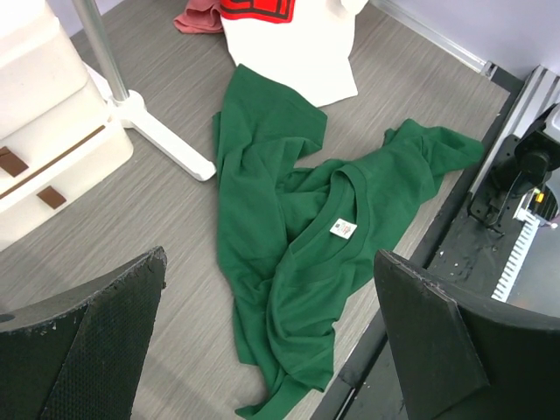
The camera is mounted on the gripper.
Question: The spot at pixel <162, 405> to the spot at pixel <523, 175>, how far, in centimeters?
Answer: About 61.5 cm, straight-line.

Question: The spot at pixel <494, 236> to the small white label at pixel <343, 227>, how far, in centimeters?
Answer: About 27.3 cm, straight-line.

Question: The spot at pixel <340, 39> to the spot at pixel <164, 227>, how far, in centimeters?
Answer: About 46.7 cm, straight-line.

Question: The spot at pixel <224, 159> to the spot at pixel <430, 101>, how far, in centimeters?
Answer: About 41.6 cm, straight-line.

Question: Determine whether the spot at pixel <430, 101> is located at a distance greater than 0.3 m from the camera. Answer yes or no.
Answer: yes

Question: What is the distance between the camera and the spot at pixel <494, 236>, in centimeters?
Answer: I'd estimate 56.5 cm.

